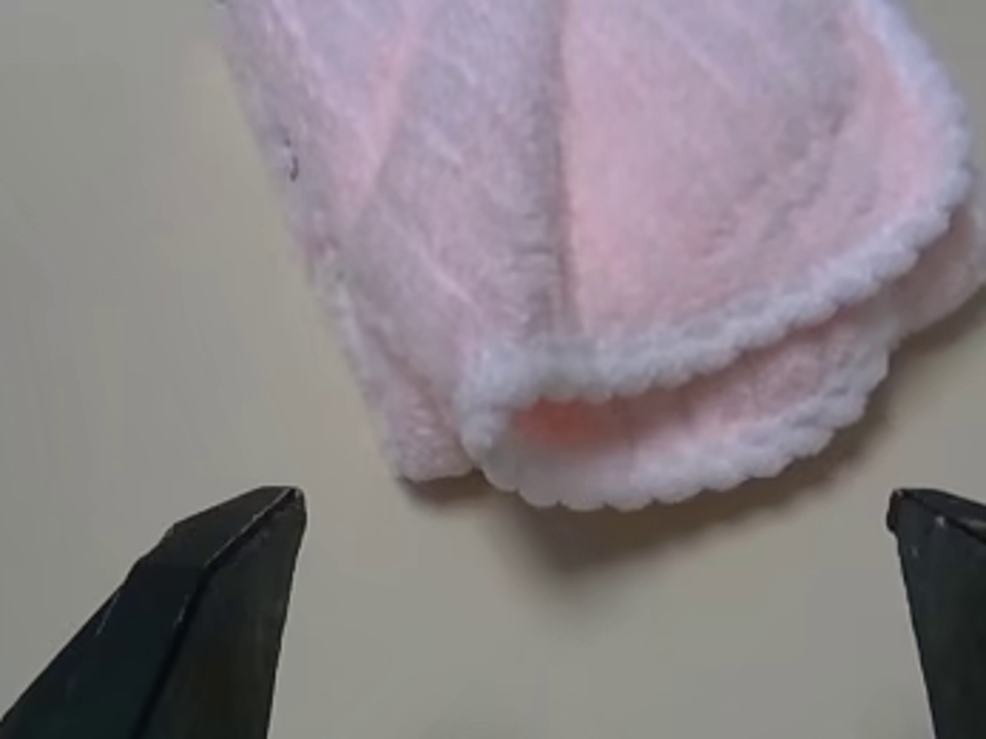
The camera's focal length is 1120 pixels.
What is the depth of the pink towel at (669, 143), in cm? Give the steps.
Physical size ≈ 13.0 cm
Edges: (308, 252), (937, 64)
Size in the image = √((937 - 308)² + (252 - 64)²) = 656 px
Distance from the camera = focal length × physical size / size in the image = 1120 × 13.0 / 656 = 22.2 cm
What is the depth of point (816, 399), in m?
0.203
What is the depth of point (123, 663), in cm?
8.7
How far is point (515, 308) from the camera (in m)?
0.185
